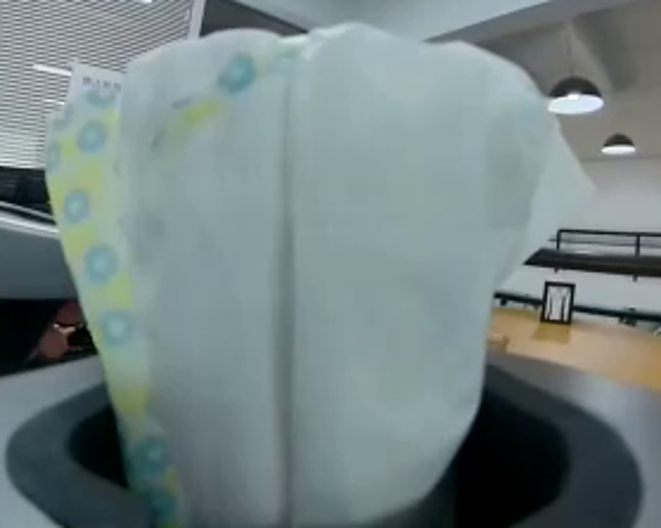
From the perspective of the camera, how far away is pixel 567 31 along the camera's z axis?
2765 millimetres

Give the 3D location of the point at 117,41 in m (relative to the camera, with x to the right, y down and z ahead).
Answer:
(-0.872, -0.857, 1.101)

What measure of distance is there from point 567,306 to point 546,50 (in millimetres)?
3723

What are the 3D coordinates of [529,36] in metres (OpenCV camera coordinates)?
(2.167, -2.268, 2.977)

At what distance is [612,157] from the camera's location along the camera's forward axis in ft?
13.795

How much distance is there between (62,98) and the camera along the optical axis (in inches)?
41.42

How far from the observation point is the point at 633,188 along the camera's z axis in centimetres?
405.9

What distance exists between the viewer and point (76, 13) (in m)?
0.965

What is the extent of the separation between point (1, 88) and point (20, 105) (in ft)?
0.321

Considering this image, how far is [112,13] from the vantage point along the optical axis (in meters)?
1.047

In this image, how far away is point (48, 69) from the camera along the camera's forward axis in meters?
0.982

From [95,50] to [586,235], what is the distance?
19.626 ft

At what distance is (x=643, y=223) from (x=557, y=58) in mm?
2575

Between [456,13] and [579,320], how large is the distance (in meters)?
1.351

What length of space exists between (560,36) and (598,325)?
11.688 feet

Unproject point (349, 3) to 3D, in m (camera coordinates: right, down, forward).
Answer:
(0.131, -1.524, 1.734)

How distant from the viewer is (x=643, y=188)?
396.1cm

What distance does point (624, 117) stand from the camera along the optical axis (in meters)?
3.923
